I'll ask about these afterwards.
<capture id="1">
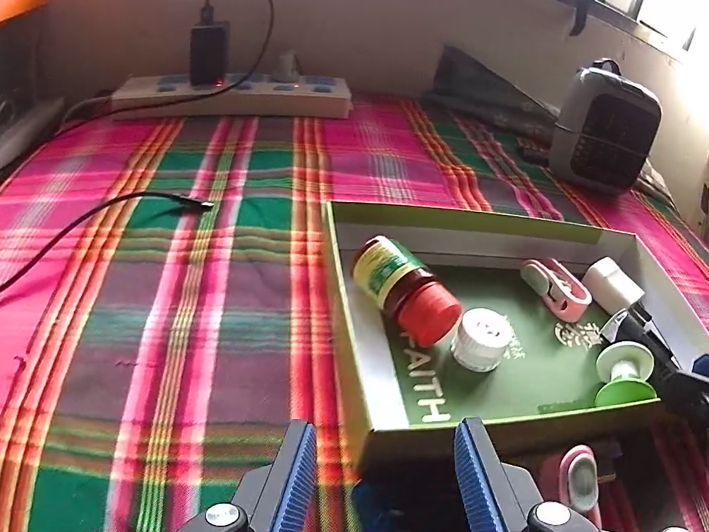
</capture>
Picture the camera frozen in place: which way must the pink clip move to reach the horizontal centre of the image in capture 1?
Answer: left
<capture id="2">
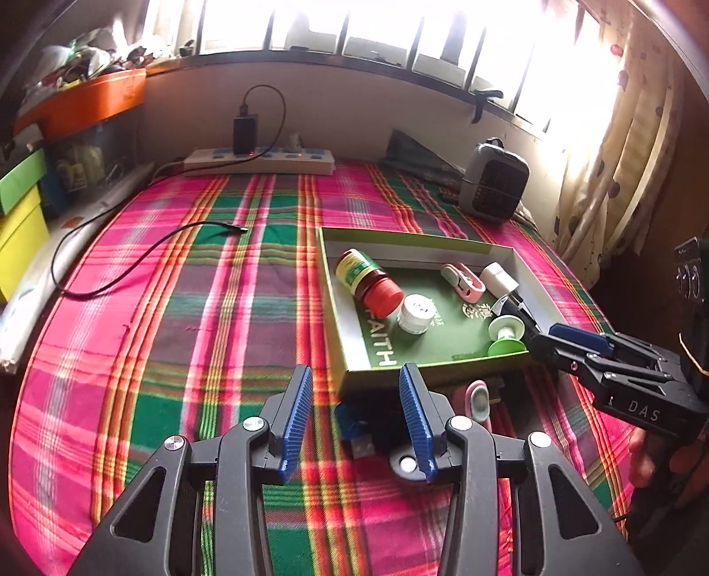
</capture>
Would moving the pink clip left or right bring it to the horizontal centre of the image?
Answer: left
